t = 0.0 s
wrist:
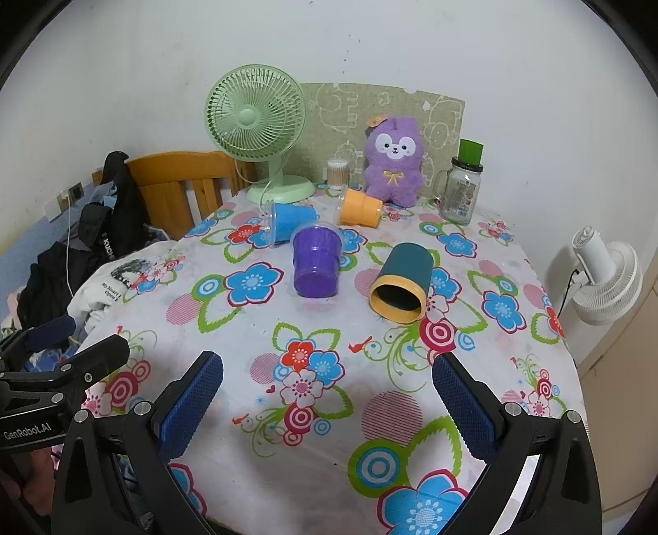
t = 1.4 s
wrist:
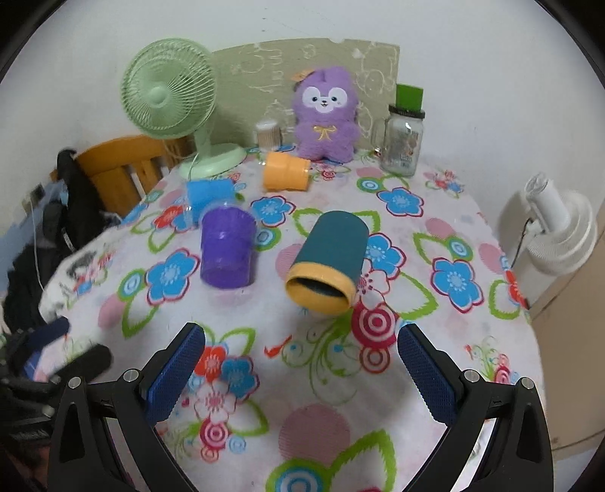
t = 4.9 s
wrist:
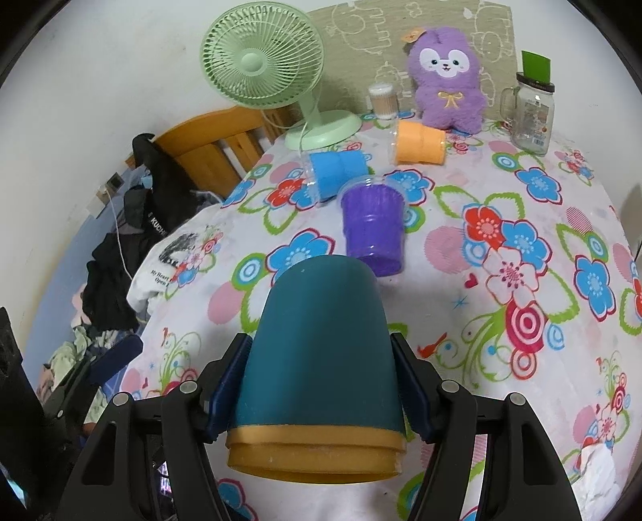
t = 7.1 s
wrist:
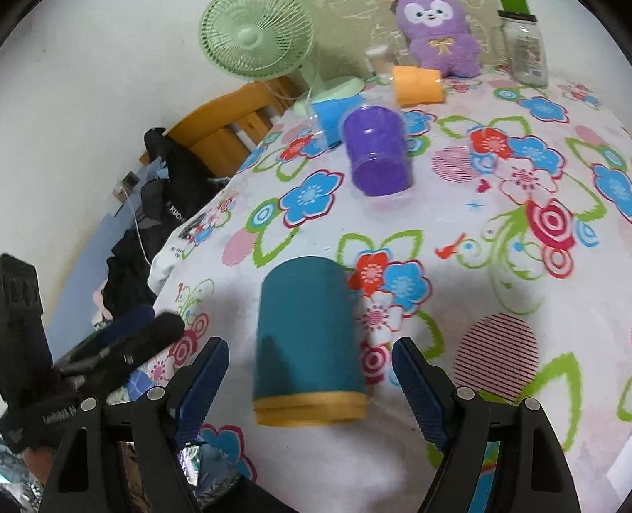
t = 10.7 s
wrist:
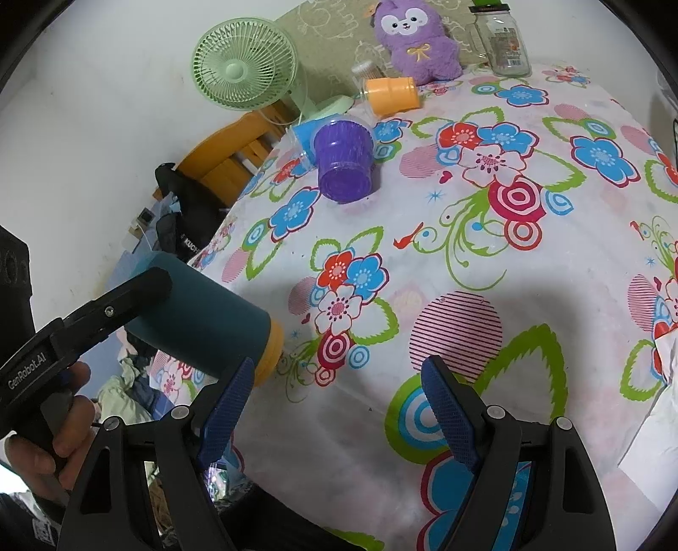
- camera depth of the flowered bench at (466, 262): 16.5 centimeters
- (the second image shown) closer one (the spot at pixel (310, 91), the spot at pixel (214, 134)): The spot at pixel (310, 91)
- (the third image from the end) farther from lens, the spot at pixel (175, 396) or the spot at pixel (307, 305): The spot at pixel (307, 305)
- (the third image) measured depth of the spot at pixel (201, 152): 74.0 centimeters
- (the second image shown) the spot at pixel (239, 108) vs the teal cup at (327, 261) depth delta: 29.0 centimeters
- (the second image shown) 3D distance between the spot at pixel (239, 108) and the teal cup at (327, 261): 51.8 centimeters
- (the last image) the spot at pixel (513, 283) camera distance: 13.9 centimeters
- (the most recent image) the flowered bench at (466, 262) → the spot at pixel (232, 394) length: 16.2 centimeters
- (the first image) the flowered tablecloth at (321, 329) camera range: 29.3 centimeters
